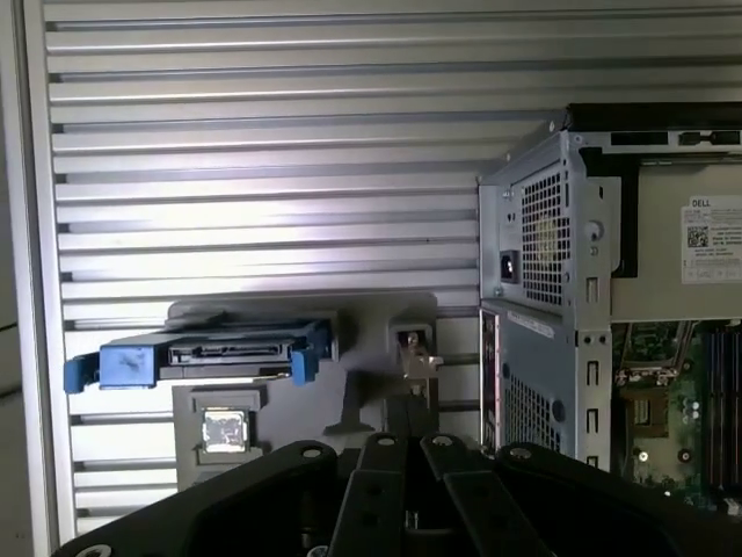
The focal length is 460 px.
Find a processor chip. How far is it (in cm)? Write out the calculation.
Location: (225, 426)
Edge pixels: (202, 431), (247, 431)
Apparent size = 247 - 202 = 45 px
Actual size ≈ 3.6 cm
Distance = focal length · actual size / apparent size = 460 · 3.6 / 45 = 36.8 cm
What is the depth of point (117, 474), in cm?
38.1
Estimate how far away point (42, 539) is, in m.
0.38
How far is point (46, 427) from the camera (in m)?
0.38
